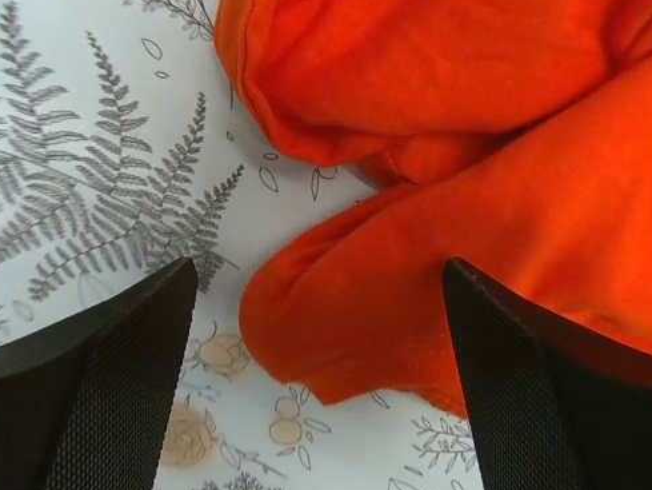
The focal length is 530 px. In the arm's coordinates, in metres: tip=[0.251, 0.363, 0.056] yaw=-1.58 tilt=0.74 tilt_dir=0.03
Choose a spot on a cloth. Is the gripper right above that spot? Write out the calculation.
Cloth: at (523, 47)
Where the gripper would land: (319, 266)
Offset right in the picture ≈ 0.053 m
Offset up in the picture ≈ 0.060 m
Picture right, in the arm's axes = (cos(yaw), sin(yaw)) = (cos(-1.58), sin(-1.58)) = (-0.009, -1.000)
Picture up, in the arm's axes = (-sin(yaw), cos(yaw)) = (1.000, -0.009)
Move = offset right * picture right + offset up * picture up = 0.053 * (-0.009, -1.000) + 0.060 * (1.000, -0.009) = (0.060, -0.054) m
Target = tip + move = (0.251, 0.363) + (0.060, -0.054) = (0.311, 0.309) m
Distance to move = sqrt(0.060^2 + (-0.054)^2) = 0.081 m
Lined up (within 0.02 m)? 0.081 >= 0.02, so no
